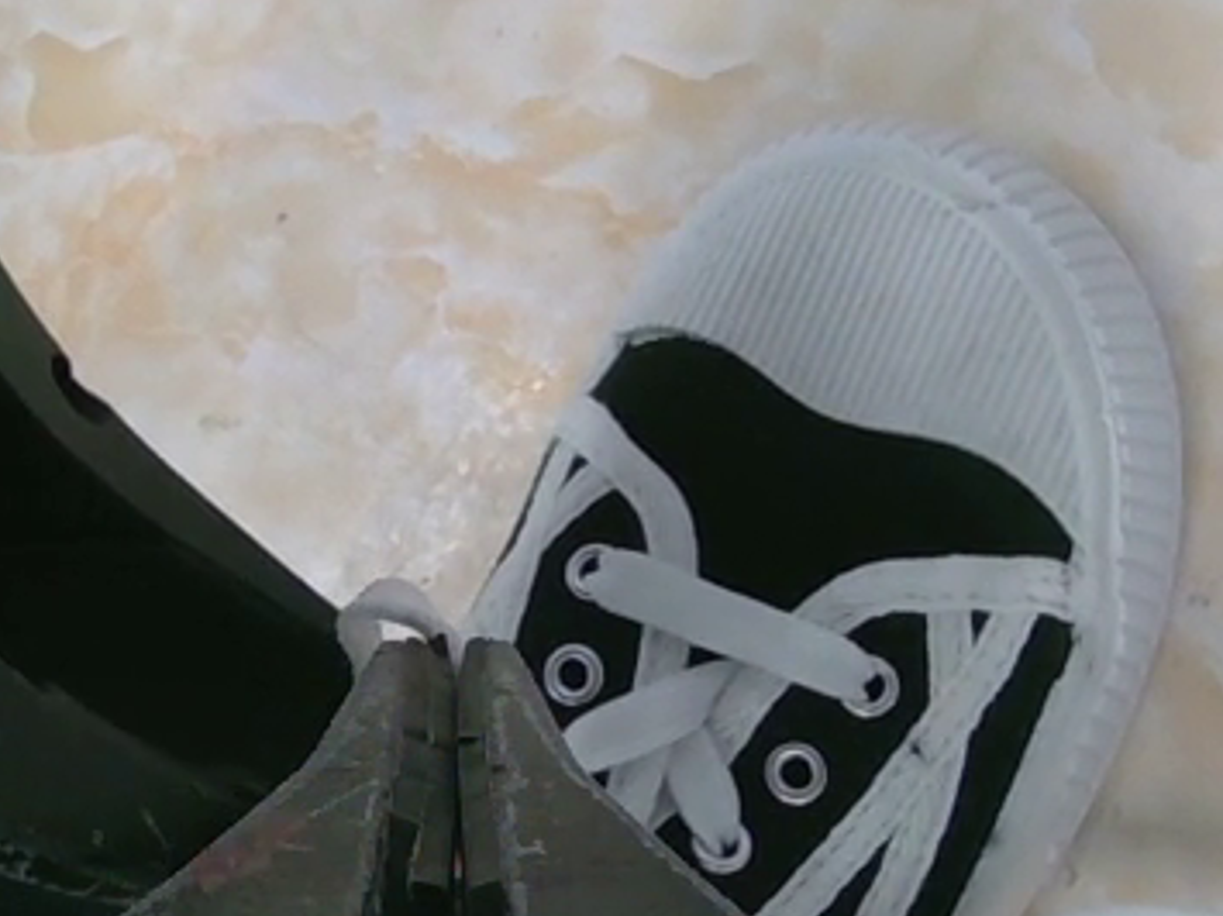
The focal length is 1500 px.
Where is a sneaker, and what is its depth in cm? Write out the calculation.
Location: (831, 576)
Opposite edges: (596, 375), (1139, 688)
Apparent size = √((1139 − 596)² + (688 − 375)²) = 627 px
True size ≈ 9.2 cm
Depth = focal length × true size ÷ apparent size = 1500 × 9.2 ÷ 627 = 22.0 cm
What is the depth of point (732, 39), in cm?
27.7
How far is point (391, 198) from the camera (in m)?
0.304
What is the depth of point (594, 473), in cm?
22.6
